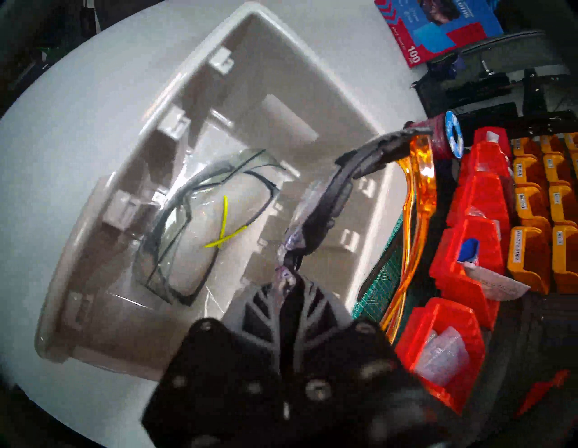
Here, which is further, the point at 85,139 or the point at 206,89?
the point at 85,139

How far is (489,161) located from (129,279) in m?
0.59

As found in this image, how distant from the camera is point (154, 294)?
0.19 m

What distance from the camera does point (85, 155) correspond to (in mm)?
157

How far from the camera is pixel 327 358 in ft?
0.21

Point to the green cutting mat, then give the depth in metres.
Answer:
(385,282), 0.363 metres

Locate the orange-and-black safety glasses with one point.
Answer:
(419, 199)

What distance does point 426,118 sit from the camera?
474 mm

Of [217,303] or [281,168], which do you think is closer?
[217,303]

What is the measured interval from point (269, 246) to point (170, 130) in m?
0.16

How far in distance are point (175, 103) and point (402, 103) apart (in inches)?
18.74

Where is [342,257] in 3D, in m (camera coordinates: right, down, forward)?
(0.041, 0.026, 0.156)

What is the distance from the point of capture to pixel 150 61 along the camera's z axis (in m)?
0.18

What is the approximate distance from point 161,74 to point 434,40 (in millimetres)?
528

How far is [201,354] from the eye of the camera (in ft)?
0.21

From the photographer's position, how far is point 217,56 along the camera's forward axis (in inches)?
3.99

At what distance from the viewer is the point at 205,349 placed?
6.7 cm

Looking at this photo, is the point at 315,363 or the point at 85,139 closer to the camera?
the point at 315,363

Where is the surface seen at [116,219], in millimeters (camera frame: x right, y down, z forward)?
(-68, -1, 81)
